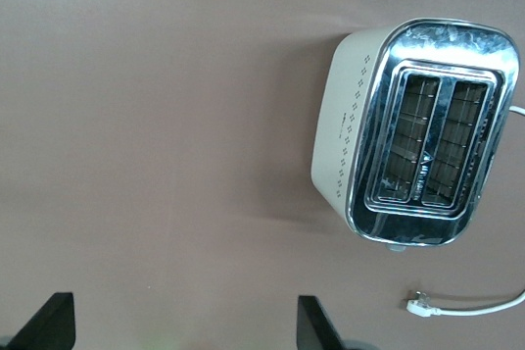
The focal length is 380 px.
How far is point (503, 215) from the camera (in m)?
0.628
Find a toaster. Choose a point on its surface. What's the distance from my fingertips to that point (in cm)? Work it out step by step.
Where the fingertips would meet: at (189, 303), depth ~ 16.4 cm
Toaster: at (417, 99), depth ~ 42.6 cm
Ahead = object depth - fingertip depth = 42.6 - 16.4 = 26.2 cm
Right of the fingertips ~ 24.1 cm
Down from the fingertips ~ -13.4 cm
Total distance = sqrt(ahead**2 + right**2 + down**2) = sqrt(26.2**2 + 24.1**2 + (-13.4)**2) = 38.0 cm
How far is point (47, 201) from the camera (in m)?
0.603
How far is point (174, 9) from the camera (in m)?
0.535
